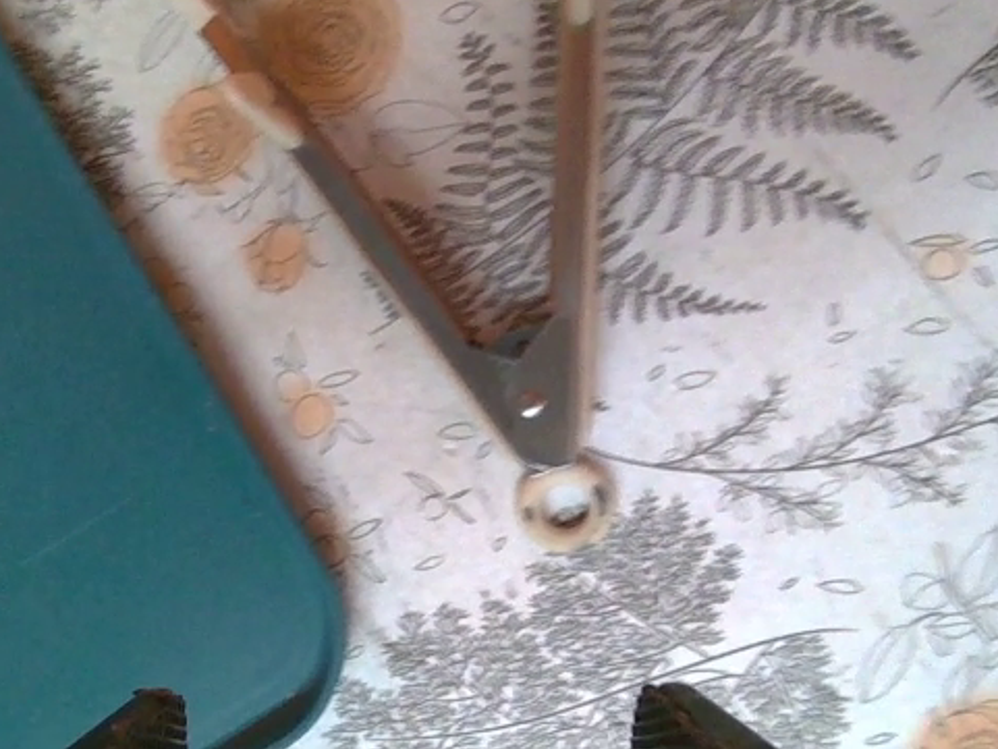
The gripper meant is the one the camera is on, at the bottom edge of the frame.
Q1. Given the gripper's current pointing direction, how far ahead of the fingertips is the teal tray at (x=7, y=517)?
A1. 13.4 cm

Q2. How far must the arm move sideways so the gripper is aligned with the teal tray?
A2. left: 11.8 cm

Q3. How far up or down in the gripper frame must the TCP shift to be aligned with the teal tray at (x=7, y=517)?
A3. down: 5.2 cm

